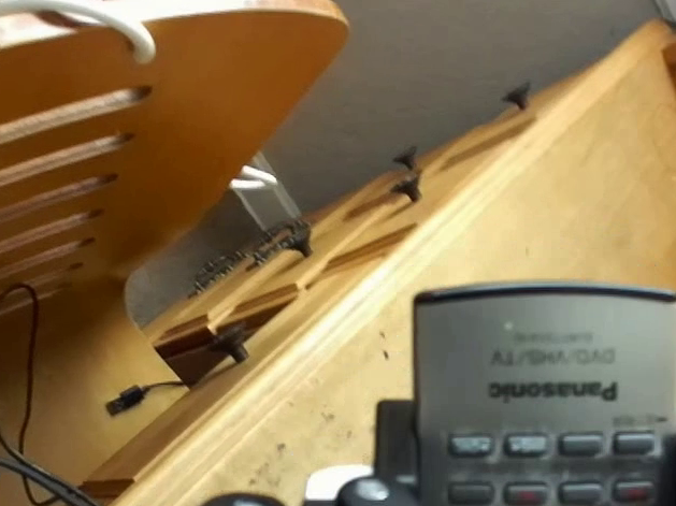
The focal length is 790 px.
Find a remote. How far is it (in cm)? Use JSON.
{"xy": [544, 357], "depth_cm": 14.5}
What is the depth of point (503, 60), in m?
0.90
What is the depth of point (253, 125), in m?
0.44
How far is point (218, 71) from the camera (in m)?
0.37
